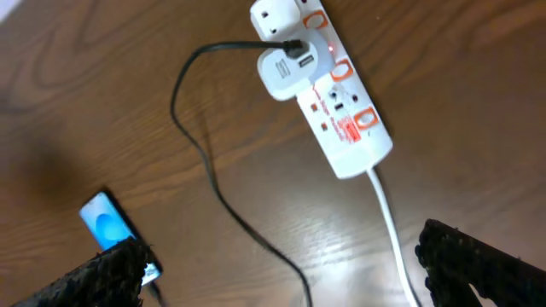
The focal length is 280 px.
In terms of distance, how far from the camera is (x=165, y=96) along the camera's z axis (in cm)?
36.2

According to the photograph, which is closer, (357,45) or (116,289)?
(116,289)

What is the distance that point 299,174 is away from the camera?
0.330m

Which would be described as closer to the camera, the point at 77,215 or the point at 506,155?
the point at 506,155

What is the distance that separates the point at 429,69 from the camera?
272 mm

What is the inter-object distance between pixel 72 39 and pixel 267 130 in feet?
1.018

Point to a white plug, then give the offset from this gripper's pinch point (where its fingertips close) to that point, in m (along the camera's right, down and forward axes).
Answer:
(286, 63), offset (0.014, -0.116, 0.157)

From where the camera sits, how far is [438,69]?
0.270m

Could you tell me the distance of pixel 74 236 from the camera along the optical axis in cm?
46.4

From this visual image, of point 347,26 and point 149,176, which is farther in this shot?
point 149,176

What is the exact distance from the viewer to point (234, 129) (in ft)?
1.125

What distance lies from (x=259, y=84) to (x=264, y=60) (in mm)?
67

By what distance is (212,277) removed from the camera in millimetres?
397

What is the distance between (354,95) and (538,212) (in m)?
0.214

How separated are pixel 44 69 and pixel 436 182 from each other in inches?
21.67

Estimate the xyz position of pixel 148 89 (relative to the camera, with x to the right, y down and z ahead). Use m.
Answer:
(-0.163, -0.084, 0.367)

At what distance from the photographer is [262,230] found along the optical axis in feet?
1.178

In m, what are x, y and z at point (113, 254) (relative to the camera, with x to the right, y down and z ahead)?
(-0.045, 0.029, 0.079)
